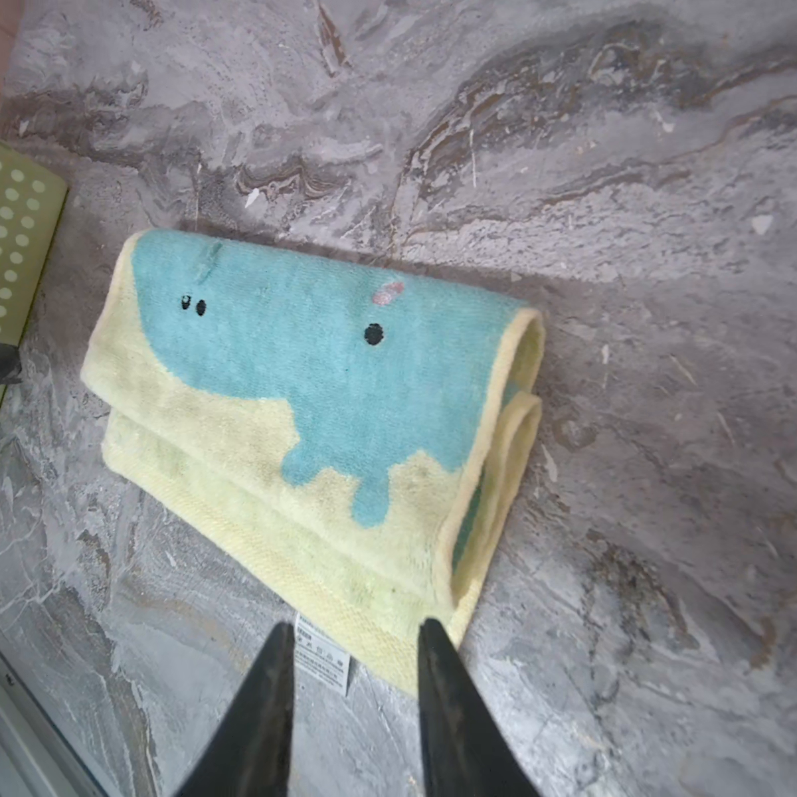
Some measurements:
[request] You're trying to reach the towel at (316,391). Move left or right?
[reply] left
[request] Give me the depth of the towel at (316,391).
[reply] 7.6 inches
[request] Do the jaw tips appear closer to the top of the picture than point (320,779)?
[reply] yes
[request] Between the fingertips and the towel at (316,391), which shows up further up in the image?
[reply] the towel at (316,391)
